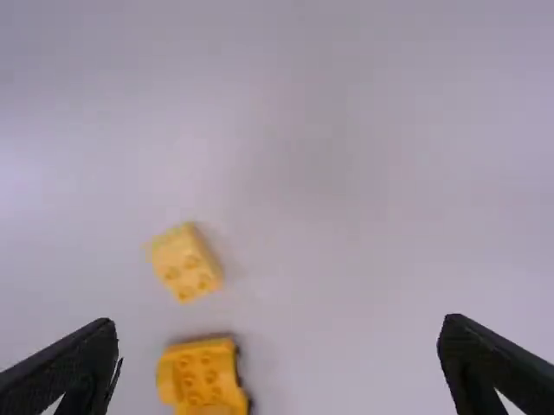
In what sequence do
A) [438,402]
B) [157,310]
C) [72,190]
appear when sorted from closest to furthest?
[72,190] → [157,310] → [438,402]

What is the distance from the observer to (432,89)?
224 millimetres

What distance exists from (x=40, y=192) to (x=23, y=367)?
0.208 meters

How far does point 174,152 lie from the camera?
230mm

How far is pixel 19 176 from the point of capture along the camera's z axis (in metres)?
0.231

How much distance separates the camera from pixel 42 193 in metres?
0.234

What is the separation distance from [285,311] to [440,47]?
211 millimetres

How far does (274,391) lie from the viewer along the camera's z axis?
0.894 ft

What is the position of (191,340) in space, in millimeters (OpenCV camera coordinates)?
(-67, 99, 261)

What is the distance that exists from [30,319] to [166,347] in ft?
0.343

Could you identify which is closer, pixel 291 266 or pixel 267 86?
pixel 267 86

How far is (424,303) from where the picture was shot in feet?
0.846

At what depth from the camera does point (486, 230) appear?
0.246 metres

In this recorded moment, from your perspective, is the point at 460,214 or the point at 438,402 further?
the point at 438,402

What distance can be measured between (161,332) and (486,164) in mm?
268

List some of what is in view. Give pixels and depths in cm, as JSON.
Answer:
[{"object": "studded yellow block", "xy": [186, 262], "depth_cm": 22.6}, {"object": "car assembly", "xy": [204, 377], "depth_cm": 24.1}]

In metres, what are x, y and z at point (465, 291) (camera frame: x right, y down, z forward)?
(0.143, 0.061, 0.257)

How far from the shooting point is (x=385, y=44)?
0.217 meters
